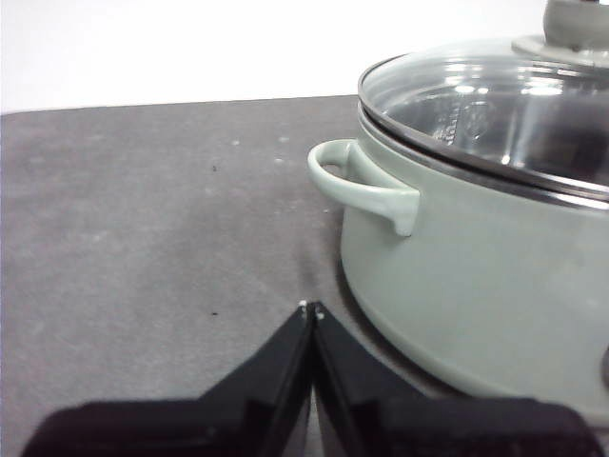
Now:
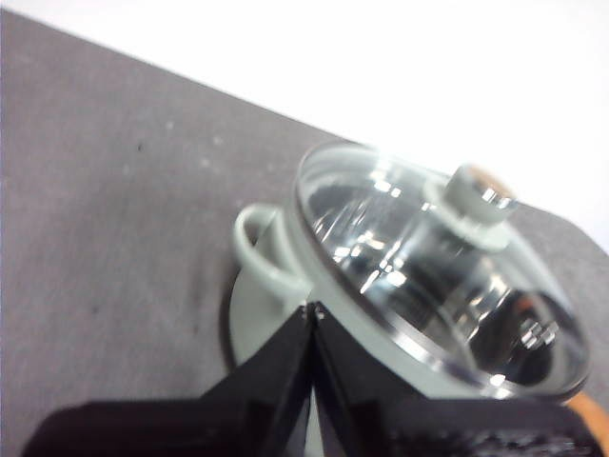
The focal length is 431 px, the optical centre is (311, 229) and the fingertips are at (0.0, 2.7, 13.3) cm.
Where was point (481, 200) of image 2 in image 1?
[600, 7]
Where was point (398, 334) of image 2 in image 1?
[567, 187]
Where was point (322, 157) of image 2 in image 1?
[380, 76]
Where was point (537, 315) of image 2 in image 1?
out of view
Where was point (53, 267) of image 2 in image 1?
[165, 288]
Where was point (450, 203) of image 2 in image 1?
[555, 44]
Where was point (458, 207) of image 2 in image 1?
[567, 45]
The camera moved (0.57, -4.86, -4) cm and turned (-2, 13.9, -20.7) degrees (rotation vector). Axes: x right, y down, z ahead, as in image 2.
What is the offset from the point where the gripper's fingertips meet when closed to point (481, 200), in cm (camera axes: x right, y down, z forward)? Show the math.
In image 1: (600, 7)
Lens distortion: small
With the camera's turn undone = (600, 7) rotated by (2, -13.9, 20.7) degrees = (524, 105)
Shift in y = 105 - 200 = -95 px
Pixels from centre = 105 - 229 = -124 px
Depth = (focal length · move down - pixels from centre · move ahead) / shift = (431 · (-4.86) - (-124) · (-4)) / (-95) = (-2094.66 - 496) / (-95) = -2590.66 / (-95) = 27.3 cm
Right of the camera = (x - centre x) · depth / focal length = (481 - 311) · 27.3 / 431 = 10.8 cm
Down from the camera = (y - centre y) · depth / focal length = (200 - 229) · 27.3 / 431 = -1.8 cm
Offset = (right, down, depth) - fingertips = (10.8, -1.8, 27.3) - (0.0, 2.7, 13.3) = (10.8, -4.5, 14.0) cm
Between the fingers? no
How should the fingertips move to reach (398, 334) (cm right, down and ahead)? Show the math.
In image 1: (567, 187)
Lens distortion: small
With the camera's turn undone = (567, 187) rotated by (2, -13.9, 20.7) degrees = (444, 243)
Shift in y = 243 - 334 = -91 px
Pixels from centre = 243 - 229 = 14 px
Depth = (focal length · move down - pixels from centre · move ahead) / shift = (431 · (-4.86) - 14 · (-4)) / (-91) = (-2094.66 - (-56)) / (-91) = -2038.66 / (-91) = 22.4 cm
Right of the camera = (x - centre x) · depth / focal length = (398 - 311) · 22.4 / 431 = 4.5 cm
Down from the camera = (y - centre y) · depth / focal length = (334 - 229) · 22.4 / 431 = 5.5 cm
Offset = (right, down, depth) - fingertips = (4.5, 5.5, 22.4) - (0.0, 2.7, 13.3) = (4.5, 2.8, 9.1) cm
Between the fingers? no
